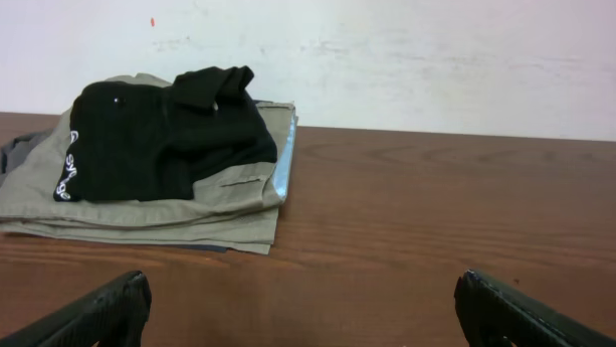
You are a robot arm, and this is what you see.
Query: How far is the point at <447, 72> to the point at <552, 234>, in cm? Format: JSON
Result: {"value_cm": 30.8}
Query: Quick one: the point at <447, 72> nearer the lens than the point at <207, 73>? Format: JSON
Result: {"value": false}
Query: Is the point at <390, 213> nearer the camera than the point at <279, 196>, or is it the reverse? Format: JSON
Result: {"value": "point at <279, 196>"}
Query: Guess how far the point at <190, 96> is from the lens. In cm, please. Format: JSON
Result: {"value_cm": 37.6}
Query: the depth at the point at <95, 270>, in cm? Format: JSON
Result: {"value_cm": 29.4}
